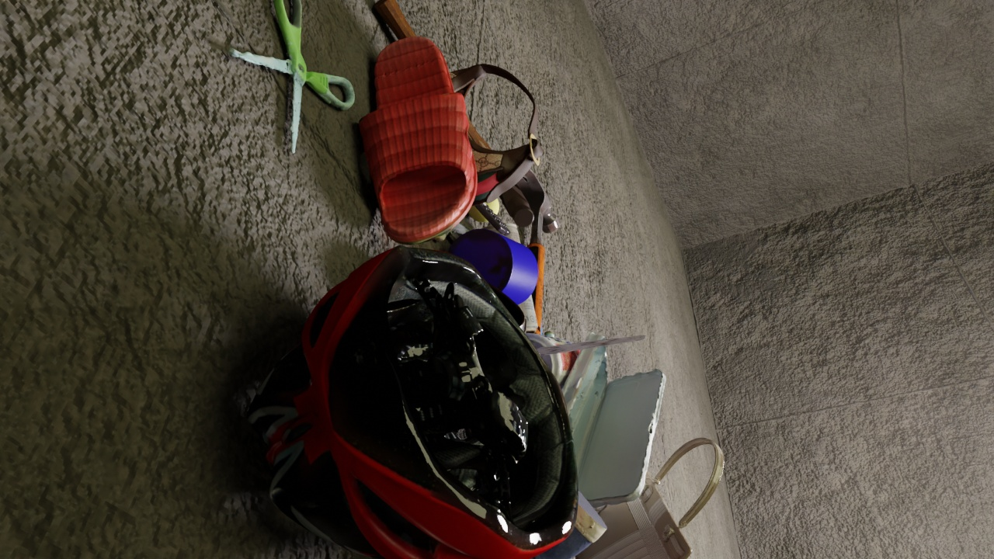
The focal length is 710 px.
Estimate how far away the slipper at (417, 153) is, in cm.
67.5
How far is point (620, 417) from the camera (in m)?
0.766
